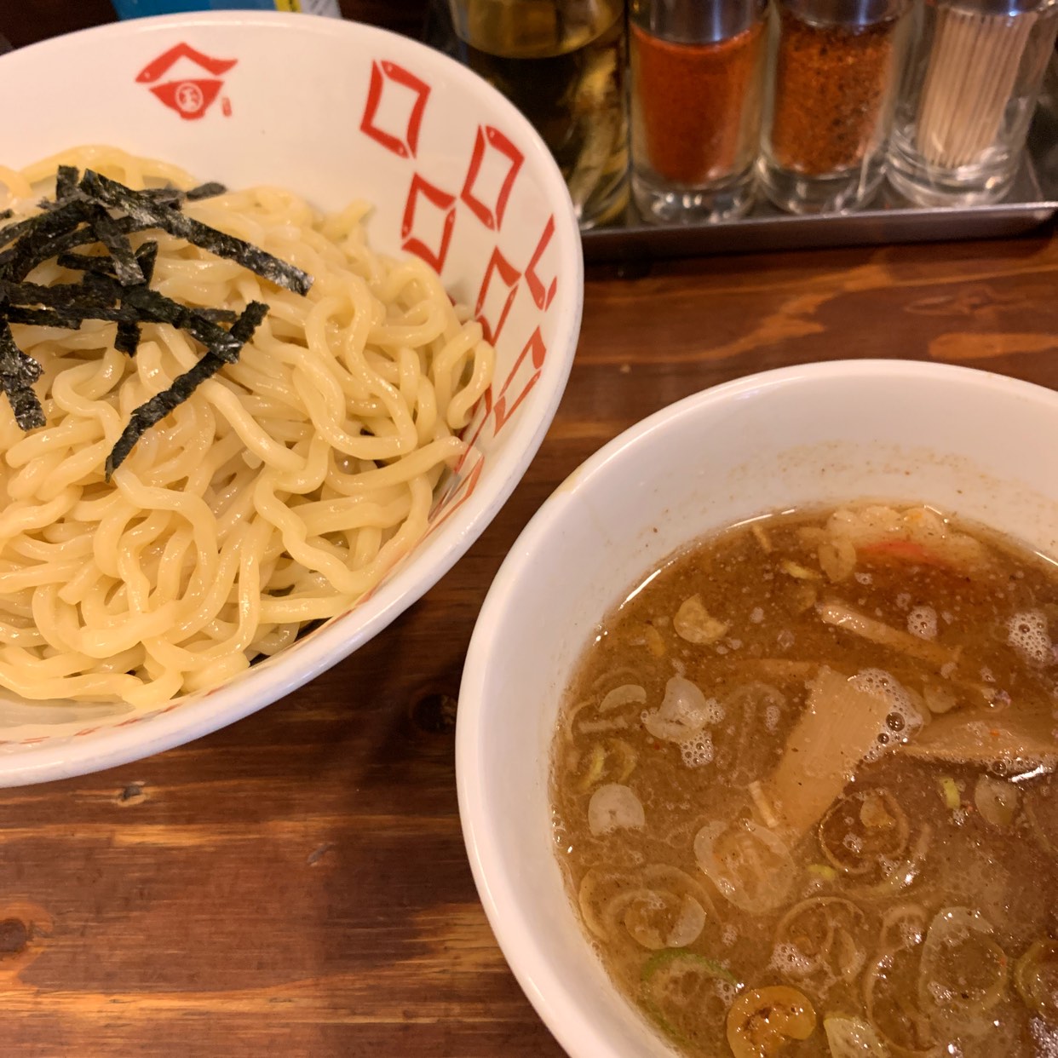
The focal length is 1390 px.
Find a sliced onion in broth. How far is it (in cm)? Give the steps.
Position in the image: (744, 864)
Edge pixels: (700, 830), (786, 895)
Size in pixels = sqrt((786 - 700)^2 + (895 - 830)^2) = 108 px
Physical size ≈ 2.1 cm
Distance from the camera = focal length * physical size / size in pixels = 1390 * 2.1 / 108 = 27.0 cm
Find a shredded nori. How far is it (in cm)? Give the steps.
Position in the image: (192, 231)
Edge pixels: (81, 178), (309, 285)
Size in pixels = sqrt((309 - 81)^2 + (285 - 178)^2) = 252 px
Physical size ≈ 5.9 cm
Distance from the camera = focal length * physical size / size in pixels = 1390 * 5.9 / 252 = 32.5 cm
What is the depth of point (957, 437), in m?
0.292
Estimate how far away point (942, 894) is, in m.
0.274
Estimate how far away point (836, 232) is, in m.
0.393
